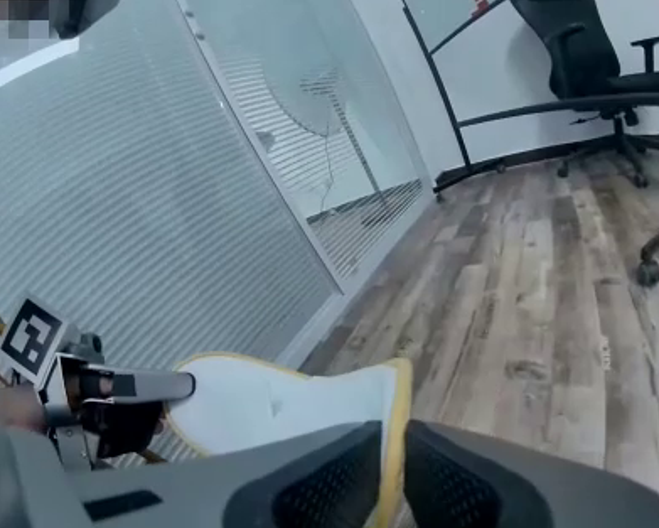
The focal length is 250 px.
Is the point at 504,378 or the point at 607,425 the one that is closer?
the point at 607,425

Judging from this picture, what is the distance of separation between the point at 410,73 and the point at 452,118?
51.2cm

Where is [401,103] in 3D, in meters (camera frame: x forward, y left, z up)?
(1.575, -0.438, 1.109)

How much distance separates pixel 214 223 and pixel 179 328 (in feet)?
0.986

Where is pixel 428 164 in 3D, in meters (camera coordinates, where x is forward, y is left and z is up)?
(1.615, -0.648, 0.701)

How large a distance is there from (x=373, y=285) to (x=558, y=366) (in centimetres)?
71.2

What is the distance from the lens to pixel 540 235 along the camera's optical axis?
675 mm

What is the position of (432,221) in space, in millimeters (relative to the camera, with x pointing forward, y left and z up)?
(1225, -514, 227)

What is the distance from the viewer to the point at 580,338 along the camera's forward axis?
335mm

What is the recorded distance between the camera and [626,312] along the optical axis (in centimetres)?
29.7

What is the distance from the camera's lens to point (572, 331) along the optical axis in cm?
36.0

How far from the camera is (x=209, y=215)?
739 millimetres

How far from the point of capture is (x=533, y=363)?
367 millimetres

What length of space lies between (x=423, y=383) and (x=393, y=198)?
3.279 feet

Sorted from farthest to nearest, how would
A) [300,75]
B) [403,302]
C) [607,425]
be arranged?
[300,75] > [403,302] > [607,425]

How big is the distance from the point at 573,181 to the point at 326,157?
1.149m

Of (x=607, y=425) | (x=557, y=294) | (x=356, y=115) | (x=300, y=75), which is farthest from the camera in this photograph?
(x=356, y=115)

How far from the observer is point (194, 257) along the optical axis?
698 millimetres

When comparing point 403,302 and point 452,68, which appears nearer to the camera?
point 403,302

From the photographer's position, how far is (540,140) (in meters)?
1.207

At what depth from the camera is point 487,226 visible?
899mm

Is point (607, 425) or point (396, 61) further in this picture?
point (396, 61)

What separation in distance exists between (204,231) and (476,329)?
30.34 inches
